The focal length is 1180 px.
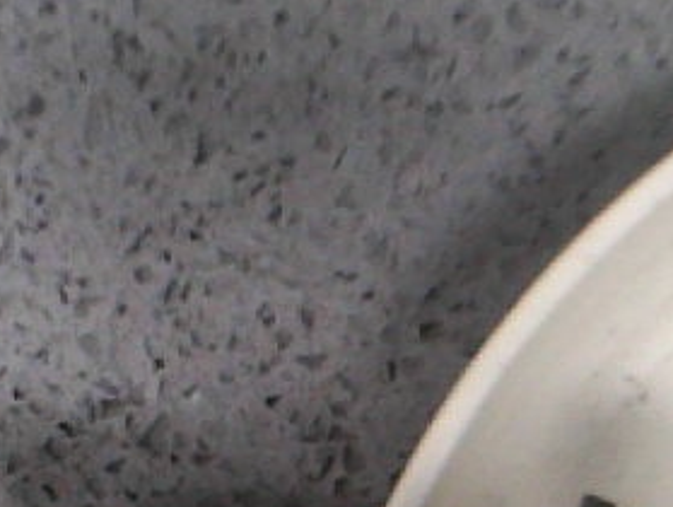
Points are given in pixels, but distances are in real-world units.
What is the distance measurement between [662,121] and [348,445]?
0.184 ft

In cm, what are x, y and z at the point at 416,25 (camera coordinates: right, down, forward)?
(1.0, -2.8, 15.0)

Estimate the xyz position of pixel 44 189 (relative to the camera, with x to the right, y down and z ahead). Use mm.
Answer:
(-36, -8, 144)

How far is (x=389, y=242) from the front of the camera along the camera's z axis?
146 millimetres

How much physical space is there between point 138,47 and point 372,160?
32 mm

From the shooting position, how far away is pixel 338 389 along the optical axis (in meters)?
0.14

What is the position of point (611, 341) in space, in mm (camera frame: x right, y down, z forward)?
(31, 10, 134)

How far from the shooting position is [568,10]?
0.497 ft

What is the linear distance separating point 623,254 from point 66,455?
0.225 ft

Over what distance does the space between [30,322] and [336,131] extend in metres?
0.04

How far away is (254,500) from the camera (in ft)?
0.46

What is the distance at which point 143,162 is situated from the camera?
5.71 inches

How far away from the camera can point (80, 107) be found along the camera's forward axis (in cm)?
14.5

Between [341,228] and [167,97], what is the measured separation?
2.7 cm

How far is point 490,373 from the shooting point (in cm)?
11.6

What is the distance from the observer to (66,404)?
14.1 cm

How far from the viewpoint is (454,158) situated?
14.8cm
